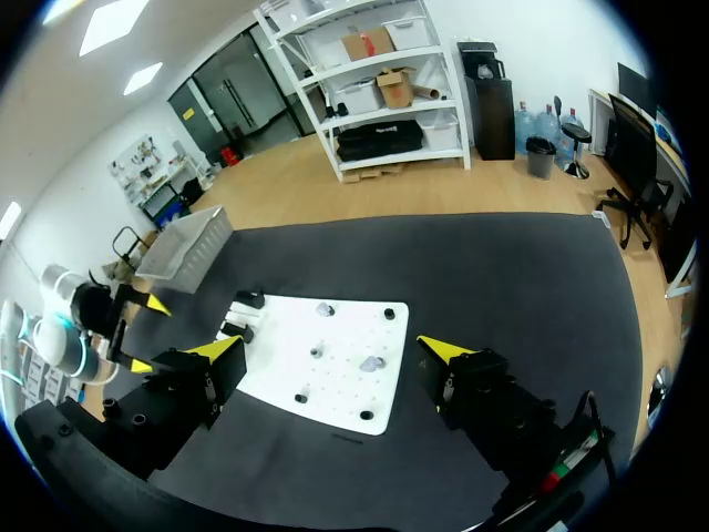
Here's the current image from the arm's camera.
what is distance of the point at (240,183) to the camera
326.7 centimetres.
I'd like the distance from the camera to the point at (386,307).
28.5 centimetres.
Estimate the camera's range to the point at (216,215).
53.2 centimetres.
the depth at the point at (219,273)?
48.6 centimetres.
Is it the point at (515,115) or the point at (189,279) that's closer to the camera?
The point at (189,279).
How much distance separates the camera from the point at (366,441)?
19.0 centimetres.
